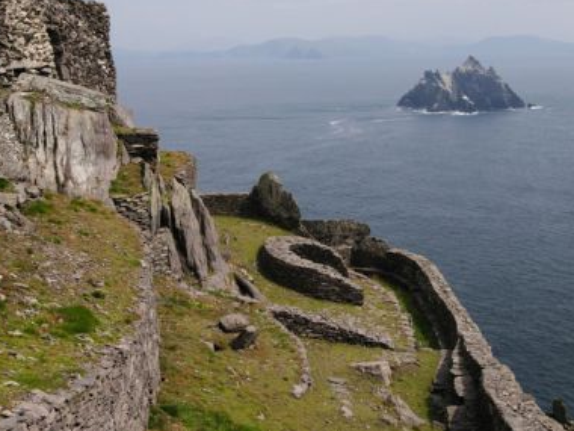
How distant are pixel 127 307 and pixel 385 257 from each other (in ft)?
130

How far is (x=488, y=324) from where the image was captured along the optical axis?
60924mm

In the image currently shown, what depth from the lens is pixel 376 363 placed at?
111 feet

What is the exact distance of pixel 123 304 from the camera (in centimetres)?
1892

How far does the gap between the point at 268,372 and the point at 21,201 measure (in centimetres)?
1088

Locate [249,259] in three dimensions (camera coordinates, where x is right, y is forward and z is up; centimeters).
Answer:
(-256, 4761, -297)

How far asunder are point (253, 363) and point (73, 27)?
18.8 metres

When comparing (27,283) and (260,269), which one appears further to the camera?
(260,269)

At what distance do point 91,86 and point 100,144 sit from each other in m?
8.01

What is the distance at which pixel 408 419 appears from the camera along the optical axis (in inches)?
1188

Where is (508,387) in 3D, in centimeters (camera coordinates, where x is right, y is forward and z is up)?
(981, 3171, -763)

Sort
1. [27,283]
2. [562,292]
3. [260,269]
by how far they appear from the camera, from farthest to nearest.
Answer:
[562,292], [260,269], [27,283]

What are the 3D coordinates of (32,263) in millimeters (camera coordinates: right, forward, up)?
(-6859, 18562, -1297)

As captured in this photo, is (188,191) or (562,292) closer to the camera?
(188,191)

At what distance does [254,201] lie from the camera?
5785 cm

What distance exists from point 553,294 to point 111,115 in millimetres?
49889

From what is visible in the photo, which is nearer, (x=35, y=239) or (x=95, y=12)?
(x=35, y=239)

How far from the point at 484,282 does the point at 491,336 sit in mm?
13214

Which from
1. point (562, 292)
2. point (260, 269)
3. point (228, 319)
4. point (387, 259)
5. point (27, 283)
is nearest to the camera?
point (27, 283)

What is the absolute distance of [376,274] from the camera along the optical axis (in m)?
56.5

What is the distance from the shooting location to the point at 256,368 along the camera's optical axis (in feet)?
85.9

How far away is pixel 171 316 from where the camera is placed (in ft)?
89.3

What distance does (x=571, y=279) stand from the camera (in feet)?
238
